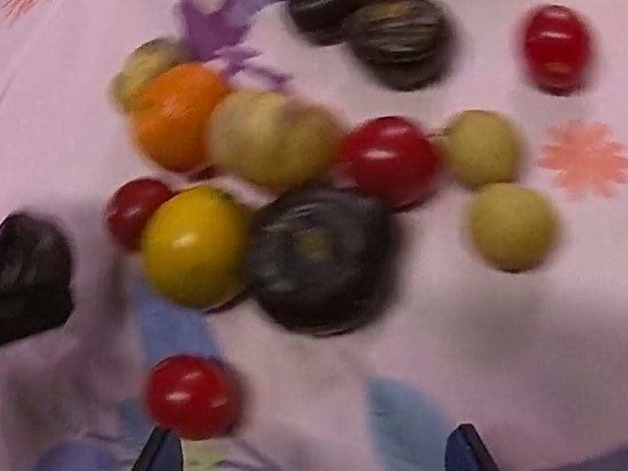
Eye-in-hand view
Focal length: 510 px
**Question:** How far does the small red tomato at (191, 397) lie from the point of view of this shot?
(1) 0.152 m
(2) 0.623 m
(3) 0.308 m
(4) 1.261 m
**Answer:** (1) 0.152 m

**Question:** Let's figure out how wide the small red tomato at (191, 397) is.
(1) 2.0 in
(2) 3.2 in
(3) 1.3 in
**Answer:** (3) 1.3 in

